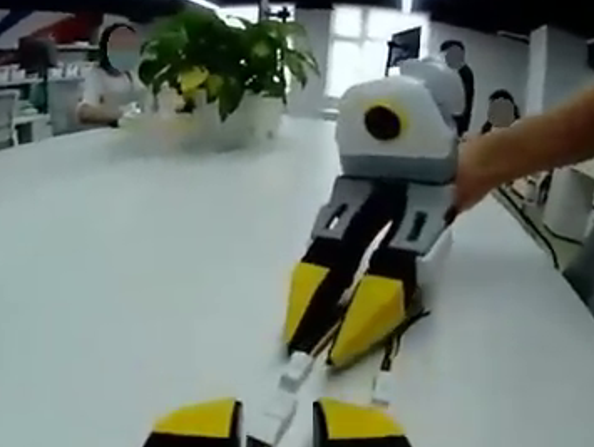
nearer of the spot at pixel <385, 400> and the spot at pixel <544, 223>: spot at pixel <385, 400>
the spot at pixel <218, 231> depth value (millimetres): 311
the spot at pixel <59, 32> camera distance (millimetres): 4128
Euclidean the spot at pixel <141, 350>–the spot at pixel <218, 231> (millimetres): 162
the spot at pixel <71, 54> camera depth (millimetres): 4379
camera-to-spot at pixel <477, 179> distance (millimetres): 268
